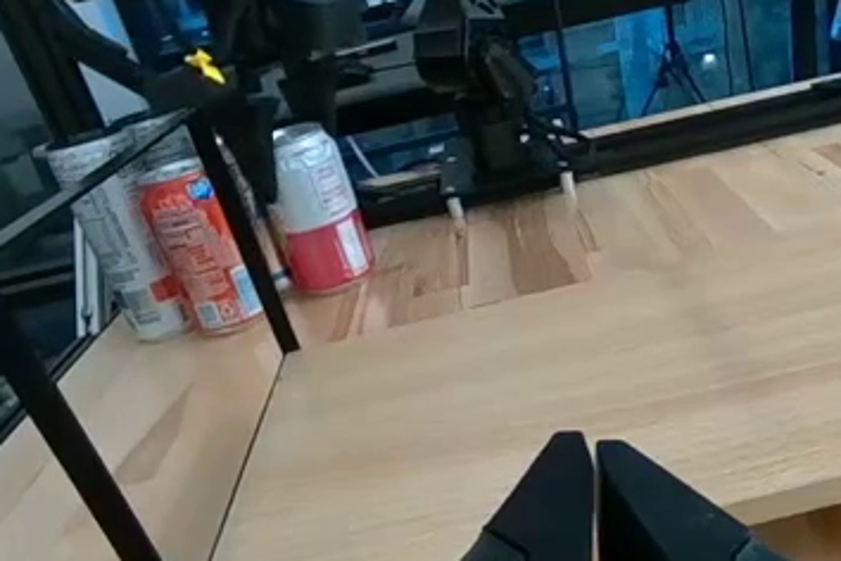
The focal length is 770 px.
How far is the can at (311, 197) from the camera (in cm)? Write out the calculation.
Physical span ≈ 12.9 cm
Edges: (290, 126), (339, 287)
Span in the image = √((339 − 290)² + (287 − 126)²) = 168 px
Depth = focal length × physical span ÷ span in the image = 770 × 12.9 ÷ 168 = 59.1 cm
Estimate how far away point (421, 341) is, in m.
0.405
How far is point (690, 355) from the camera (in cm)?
34.0
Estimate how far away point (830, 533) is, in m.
0.292
